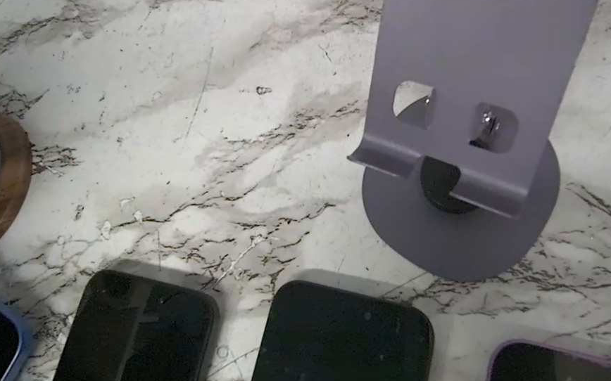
Camera distance of the surface at (10, 12), in cm? 35 cm
Camera distance of the surface at (51, 17), in cm? 33 cm
Camera distance of the surface at (229, 249), in cm? 24 cm
Camera distance of the surface at (357, 104), in cm? 24 cm
Camera distance of the surface at (10, 185), in cm? 28 cm
Camera distance of the surface at (439, 244), in cm? 21 cm
Give me the depth of the surface at (7, 81). In cm, please. 32 cm
Distance between the surface at (229, 249) and the surface at (10, 185) please
In cm, please. 14 cm
